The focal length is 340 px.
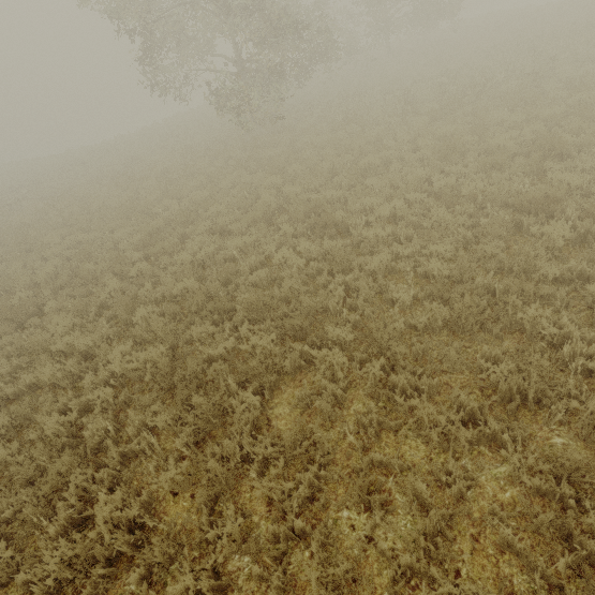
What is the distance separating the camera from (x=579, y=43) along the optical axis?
46.2 feet

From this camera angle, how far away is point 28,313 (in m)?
8.92

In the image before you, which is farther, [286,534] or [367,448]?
[367,448]

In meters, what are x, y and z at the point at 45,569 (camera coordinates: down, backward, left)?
(3.07, -3.97, 2.86)

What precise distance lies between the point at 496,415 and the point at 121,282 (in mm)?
8887

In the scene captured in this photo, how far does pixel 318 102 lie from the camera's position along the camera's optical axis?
60.8 feet

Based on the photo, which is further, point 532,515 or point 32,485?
point 32,485

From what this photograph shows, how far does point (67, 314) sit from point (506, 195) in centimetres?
1031

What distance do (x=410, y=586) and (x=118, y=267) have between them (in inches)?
353

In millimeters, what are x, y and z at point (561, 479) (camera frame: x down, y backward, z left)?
(1804, -3565, -2624)

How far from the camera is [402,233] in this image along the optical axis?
23.8ft

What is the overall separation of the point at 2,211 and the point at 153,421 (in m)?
19.7

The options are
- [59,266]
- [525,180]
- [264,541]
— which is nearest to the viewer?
[264,541]

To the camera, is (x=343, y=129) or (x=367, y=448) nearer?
(x=367, y=448)

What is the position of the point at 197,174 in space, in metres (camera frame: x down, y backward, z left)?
(-5.41, -14.63, 4.36)

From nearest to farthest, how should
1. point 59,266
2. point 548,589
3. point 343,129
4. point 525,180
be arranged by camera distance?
1. point 548,589
2. point 525,180
3. point 59,266
4. point 343,129

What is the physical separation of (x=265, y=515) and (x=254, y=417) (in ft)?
3.69

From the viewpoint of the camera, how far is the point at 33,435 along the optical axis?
5640 millimetres

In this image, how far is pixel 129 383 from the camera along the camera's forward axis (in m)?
6.37

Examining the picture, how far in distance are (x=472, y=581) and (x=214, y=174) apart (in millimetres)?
13937

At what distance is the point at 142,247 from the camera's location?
10662 mm

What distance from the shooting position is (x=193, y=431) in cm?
480

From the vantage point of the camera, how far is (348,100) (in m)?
17.5
